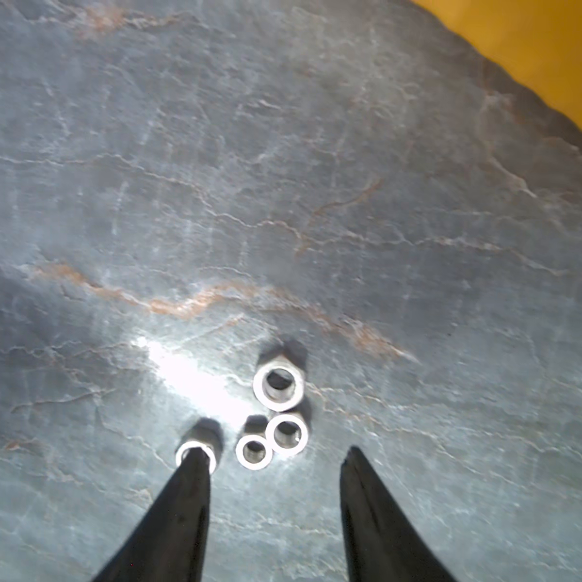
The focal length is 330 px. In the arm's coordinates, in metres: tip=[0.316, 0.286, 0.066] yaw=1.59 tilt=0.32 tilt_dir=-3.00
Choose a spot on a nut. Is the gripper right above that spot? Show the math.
Nut: at (280, 377)
Where the gripper would land: (277, 388)
Offset right in the picture ≈ 0.001 m
Offset up in the picture ≈ 0.005 m
Picture right, in the arm's axes = (cos(yaw), sin(yaw)) = (cos(1.59), sin(1.59)) = (-0.019, 1.000)
Picture up, in the arm's axes = (-sin(yaw), cos(yaw)) = (-1.000, -0.019)
Move = offset right * picture right + offset up * picture up = 0.001 * (-0.019, 1.000) + 0.005 * (-1.000, -0.019) = (-0.005, 0.001) m
Target = tip + move = (0.316, 0.286) + (-0.005, 0.001) = (0.311, 0.287) m
Length of the move = sqrt((-0.005)^2 + 0.001^2) = 0.005 m
Lined up (within 0.02 m)? 0.005 < 0.02, so yes
